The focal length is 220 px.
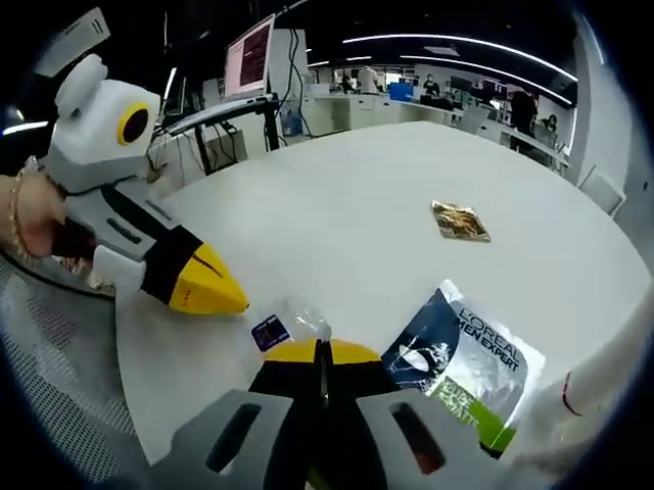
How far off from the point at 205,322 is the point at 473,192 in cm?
37.9

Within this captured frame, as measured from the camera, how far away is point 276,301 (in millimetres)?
155

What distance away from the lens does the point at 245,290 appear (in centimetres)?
16.5

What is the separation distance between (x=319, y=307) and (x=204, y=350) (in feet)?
0.297

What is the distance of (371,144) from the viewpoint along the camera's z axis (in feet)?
1.507

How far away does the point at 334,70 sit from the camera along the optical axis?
13.675 ft

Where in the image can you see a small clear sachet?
[287,325]

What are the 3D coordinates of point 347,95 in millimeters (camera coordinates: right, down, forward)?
(340, -2177, 2568)

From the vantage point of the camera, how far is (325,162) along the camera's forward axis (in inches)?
14.52

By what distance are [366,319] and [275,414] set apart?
0.101m

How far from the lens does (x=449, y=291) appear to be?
14.6 centimetres

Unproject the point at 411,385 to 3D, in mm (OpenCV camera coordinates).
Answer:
(49, 79, 97)

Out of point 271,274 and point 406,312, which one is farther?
point 271,274

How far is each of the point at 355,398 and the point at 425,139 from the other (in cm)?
64.8

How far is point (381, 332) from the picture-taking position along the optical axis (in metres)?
0.131

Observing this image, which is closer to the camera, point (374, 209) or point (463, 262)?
point (463, 262)

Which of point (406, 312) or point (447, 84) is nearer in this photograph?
point (406, 312)

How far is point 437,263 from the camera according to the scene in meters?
0.172
